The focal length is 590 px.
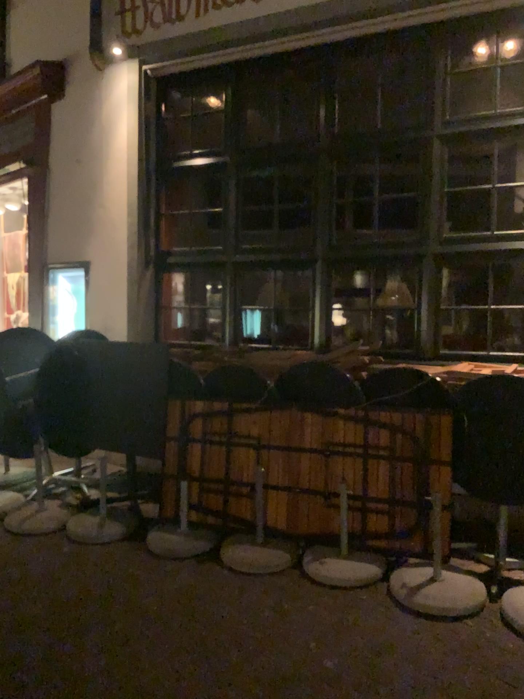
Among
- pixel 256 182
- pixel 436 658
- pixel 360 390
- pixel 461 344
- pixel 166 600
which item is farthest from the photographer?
pixel 256 182

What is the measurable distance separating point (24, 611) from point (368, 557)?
1755 millimetres

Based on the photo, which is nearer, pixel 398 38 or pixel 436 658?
pixel 436 658

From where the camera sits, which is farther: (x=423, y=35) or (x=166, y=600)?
(x=423, y=35)

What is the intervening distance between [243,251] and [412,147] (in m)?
1.53

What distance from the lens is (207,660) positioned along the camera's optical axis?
2.42 meters

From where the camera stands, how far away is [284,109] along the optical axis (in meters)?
4.62

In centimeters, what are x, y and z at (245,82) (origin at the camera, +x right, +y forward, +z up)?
(-12, 478, 212)

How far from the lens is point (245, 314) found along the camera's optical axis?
4848 mm

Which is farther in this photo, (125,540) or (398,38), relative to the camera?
(398,38)

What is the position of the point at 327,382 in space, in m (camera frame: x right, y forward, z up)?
(0.40, 3.49, -0.24)

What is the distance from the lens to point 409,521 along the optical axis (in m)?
3.19

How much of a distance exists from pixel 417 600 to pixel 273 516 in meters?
0.98

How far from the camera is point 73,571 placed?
10.5 ft

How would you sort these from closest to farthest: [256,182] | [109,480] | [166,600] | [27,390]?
[166,600] < [109,480] < [27,390] < [256,182]

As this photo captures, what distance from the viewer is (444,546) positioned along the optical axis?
313 cm

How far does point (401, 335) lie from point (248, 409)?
165 cm

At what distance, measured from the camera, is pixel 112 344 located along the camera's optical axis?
422cm

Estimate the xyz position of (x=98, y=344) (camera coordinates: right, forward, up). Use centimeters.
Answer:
(-118, 425, -2)

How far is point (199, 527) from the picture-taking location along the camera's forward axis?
11.8 feet

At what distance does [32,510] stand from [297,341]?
2253 mm

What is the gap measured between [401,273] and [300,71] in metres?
1.76

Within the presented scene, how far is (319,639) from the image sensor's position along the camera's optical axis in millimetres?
2555
